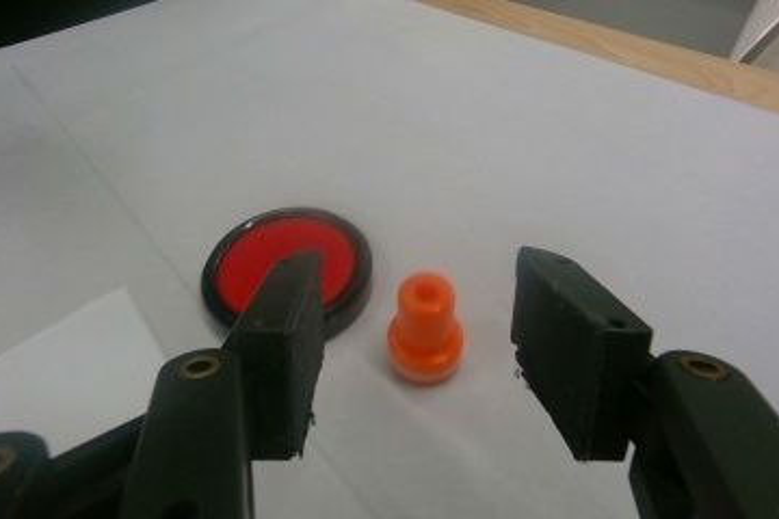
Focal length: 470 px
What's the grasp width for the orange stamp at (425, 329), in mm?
Around 25 mm across.
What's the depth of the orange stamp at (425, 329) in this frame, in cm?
Maybe 14.7 cm.
